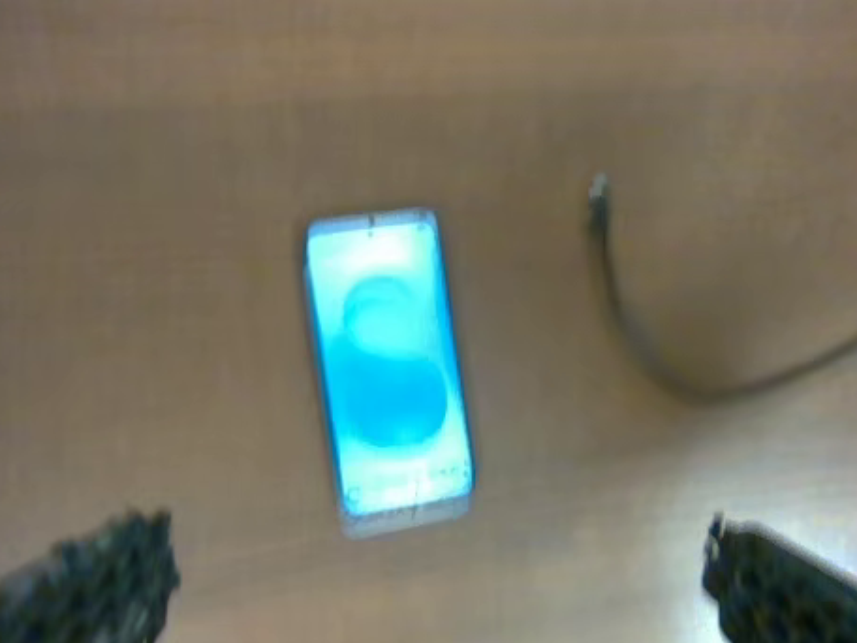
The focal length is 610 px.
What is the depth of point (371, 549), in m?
0.343
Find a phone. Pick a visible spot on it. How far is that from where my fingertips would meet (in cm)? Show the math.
Where the fingertips would meet: at (448, 555), depth ≈ 9.5 cm
Phone: at (388, 369), depth ≈ 34.5 cm
Forward = object depth - fingertip depth = 34.5 - 9.5 = 25.0 cm
Right of the fingertips ≈ -3.6 cm
Down from the fingertips ≈ -1.7 cm
Distance = √(forward² + right² + down²) = √(25.0² + (-3.6)² + (-1.7)²) = 25.3 cm
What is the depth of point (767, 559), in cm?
8.5
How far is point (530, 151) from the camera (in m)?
0.373
